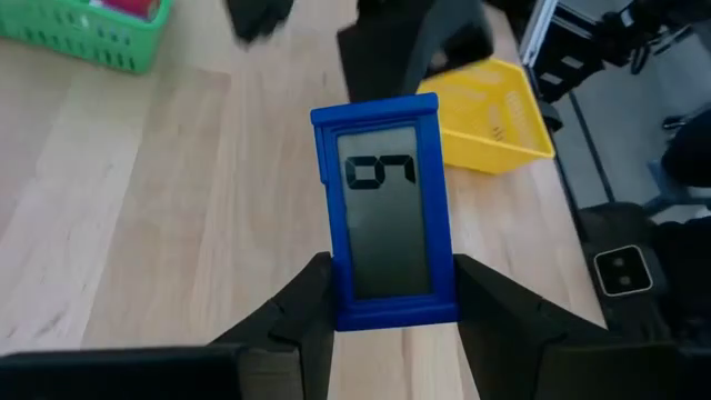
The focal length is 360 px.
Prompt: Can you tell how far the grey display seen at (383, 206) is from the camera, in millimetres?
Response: About 101 millimetres.

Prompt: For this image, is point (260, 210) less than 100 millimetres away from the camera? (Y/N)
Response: N

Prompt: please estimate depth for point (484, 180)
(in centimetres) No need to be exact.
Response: Maybe 37 centimetres.

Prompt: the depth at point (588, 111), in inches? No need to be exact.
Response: Point (588, 111) sits about 95 inches away.

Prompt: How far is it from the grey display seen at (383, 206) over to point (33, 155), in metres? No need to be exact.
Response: Close to 0.23 metres.

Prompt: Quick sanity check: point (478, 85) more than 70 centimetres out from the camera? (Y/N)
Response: N

